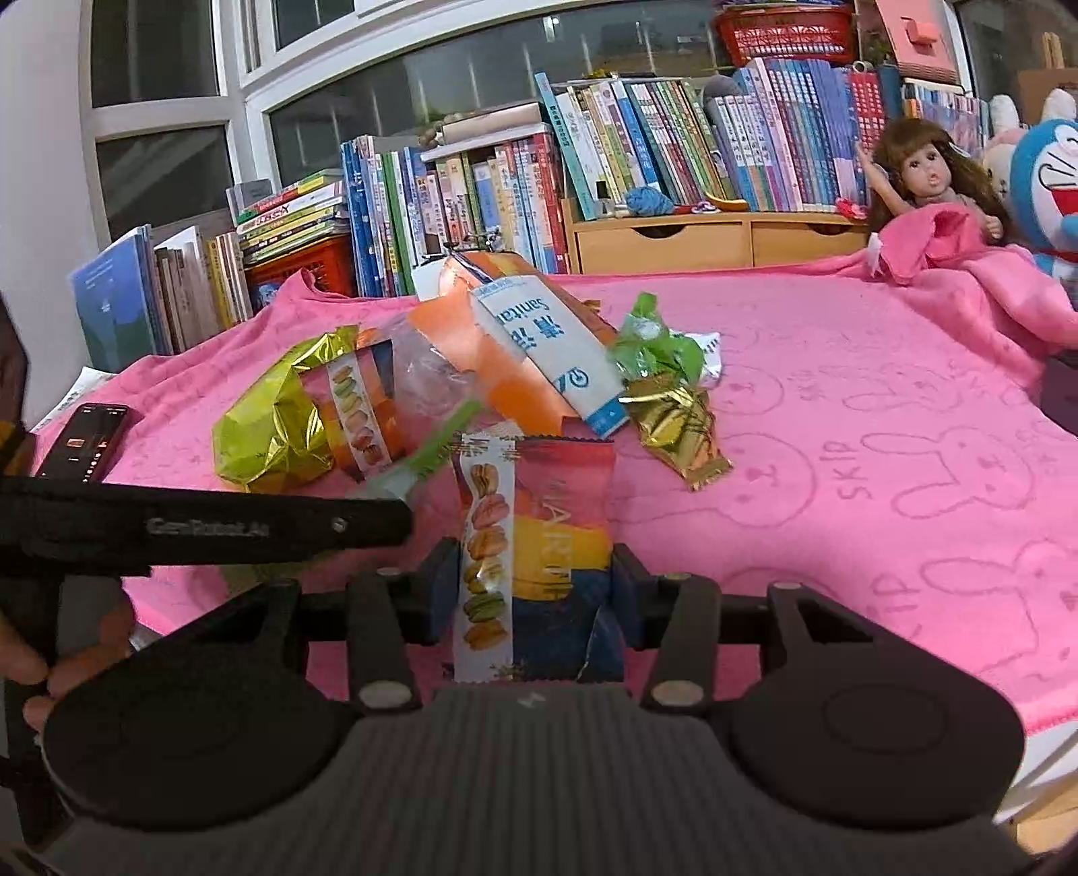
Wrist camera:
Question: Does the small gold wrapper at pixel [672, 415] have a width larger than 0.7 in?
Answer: Yes

